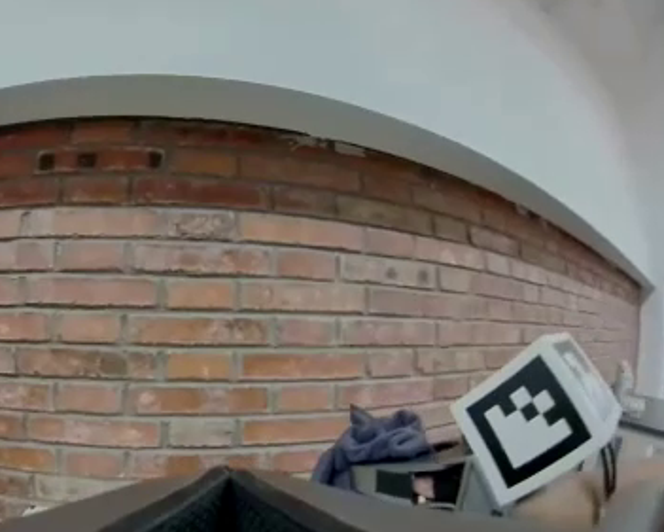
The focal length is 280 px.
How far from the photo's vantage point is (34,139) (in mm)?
323

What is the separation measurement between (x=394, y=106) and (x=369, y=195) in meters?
0.174

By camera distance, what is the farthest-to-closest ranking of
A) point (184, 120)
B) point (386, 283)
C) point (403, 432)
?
point (386, 283) → point (184, 120) → point (403, 432)

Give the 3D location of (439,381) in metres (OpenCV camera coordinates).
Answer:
(0.248, 0.241, 0.618)

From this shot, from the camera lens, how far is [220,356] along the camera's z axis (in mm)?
411

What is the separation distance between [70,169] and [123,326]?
0.963 ft

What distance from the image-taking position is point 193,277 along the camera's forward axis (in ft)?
1.371

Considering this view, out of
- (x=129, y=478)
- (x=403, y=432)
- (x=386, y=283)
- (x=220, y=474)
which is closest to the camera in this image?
(x=220, y=474)

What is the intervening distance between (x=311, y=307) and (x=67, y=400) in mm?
445

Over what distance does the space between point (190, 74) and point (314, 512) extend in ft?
1.527

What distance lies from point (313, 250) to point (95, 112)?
43.5 centimetres

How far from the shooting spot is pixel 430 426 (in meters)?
0.591

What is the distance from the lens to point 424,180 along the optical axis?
689mm

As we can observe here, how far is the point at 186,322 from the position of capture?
396 mm

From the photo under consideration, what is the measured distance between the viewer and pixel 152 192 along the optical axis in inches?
16.08

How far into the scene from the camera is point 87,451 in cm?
27.5

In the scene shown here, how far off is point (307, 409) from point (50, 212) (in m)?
0.564

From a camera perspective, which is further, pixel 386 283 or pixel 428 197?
pixel 428 197

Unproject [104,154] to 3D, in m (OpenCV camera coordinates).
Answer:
(-0.361, -0.214, 0.381)

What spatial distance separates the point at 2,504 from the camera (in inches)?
6.25

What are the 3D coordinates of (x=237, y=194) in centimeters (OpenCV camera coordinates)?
(-15.5, -12.8, 47.6)

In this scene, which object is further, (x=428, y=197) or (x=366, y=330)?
(x=428, y=197)

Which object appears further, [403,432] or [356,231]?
[356,231]
